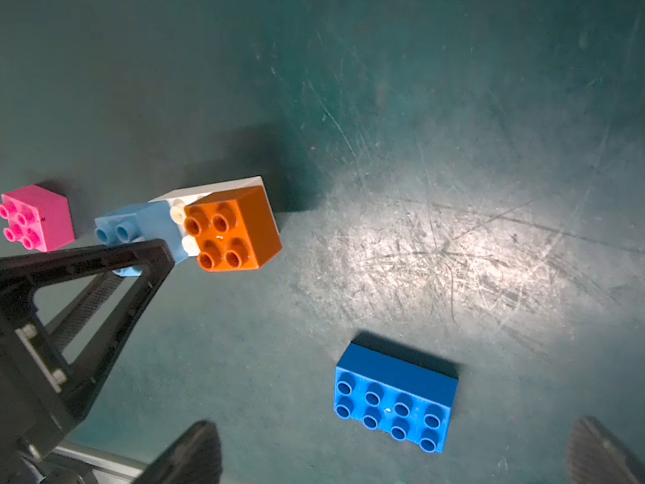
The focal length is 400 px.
1. Side offset from my fingertips to the orange square brick near (x=230, y=222)? Answer in inches.
2.6 in left.
2. Along the approach axis only, how far from the fingertips to the orange square brick near (x=230, y=222)? Answer in inches.
3.7 in.
